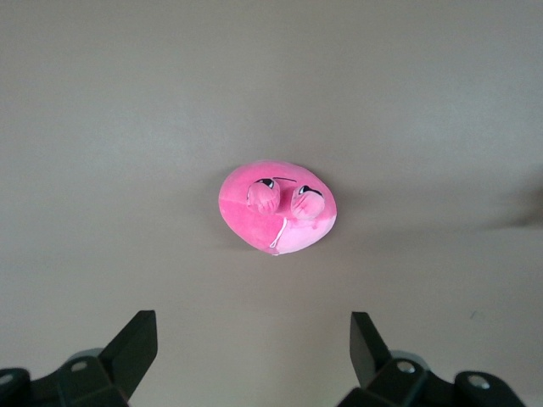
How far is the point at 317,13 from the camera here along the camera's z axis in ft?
1.853

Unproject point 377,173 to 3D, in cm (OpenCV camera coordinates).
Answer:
(19.1, -6.2, 60.3)

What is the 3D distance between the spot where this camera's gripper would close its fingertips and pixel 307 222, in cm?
31.9

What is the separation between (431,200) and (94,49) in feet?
2.193

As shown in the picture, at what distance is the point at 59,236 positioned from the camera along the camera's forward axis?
2.069ft

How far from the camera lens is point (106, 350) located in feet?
0.399

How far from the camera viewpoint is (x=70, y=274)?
642 millimetres

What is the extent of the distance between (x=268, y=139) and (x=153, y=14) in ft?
0.967

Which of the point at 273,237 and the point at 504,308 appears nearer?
the point at 273,237

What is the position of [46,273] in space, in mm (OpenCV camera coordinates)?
(-449, 131, 642)

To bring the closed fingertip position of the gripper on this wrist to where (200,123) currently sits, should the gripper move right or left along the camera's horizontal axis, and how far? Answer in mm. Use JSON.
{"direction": "left", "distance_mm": 123}

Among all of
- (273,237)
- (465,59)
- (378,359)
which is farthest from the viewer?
(465,59)

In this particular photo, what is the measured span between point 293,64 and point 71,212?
498 mm

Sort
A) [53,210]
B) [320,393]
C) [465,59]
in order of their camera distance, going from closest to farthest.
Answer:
[465,59]
[53,210]
[320,393]

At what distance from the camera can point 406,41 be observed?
0.569 metres

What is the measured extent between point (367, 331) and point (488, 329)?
2.174 feet

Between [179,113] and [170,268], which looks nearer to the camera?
[179,113]

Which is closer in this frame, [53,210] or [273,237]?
[273,237]

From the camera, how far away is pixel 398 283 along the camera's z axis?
24.89 inches

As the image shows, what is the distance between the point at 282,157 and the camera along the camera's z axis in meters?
0.602

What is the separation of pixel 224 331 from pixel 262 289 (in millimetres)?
117

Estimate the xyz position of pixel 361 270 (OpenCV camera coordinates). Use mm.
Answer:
(168, 122, 630)

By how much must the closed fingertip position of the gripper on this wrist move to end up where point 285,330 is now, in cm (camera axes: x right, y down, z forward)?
(3.3, 18.2, 48.6)

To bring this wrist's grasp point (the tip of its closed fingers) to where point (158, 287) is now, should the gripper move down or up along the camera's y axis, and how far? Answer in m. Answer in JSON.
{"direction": "down", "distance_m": 0.094}

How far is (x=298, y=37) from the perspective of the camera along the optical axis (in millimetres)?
571

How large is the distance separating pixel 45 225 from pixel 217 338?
0.401 m

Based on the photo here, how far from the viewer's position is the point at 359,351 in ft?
0.486
